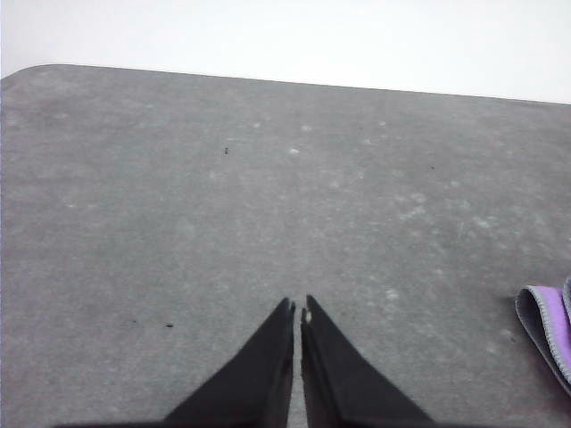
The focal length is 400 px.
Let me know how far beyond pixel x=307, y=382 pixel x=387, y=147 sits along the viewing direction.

40.6 cm

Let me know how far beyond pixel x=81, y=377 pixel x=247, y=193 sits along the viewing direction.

17.2 cm

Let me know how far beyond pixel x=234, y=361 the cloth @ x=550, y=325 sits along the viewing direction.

16.7 cm

